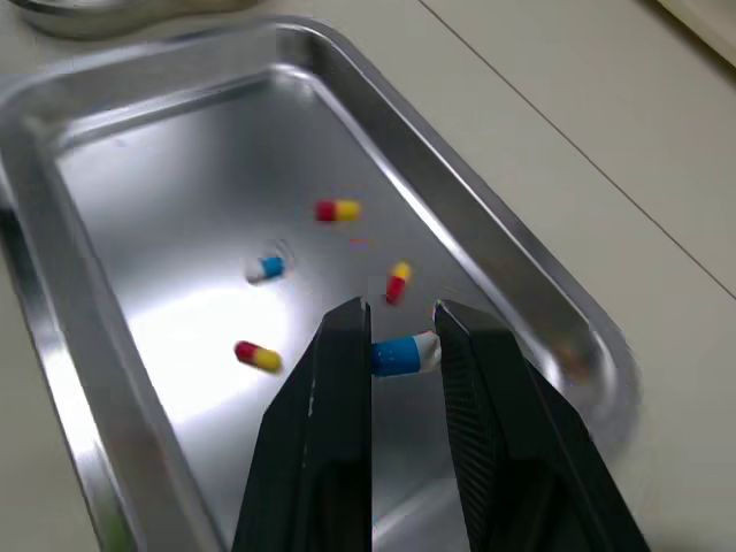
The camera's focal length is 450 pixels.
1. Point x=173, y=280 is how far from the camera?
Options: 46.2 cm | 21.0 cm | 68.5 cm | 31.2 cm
21.0 cm
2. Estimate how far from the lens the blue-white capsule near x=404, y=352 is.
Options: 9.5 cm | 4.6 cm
9.5 cm
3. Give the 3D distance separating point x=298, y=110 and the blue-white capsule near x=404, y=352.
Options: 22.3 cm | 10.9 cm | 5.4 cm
22.3 cm
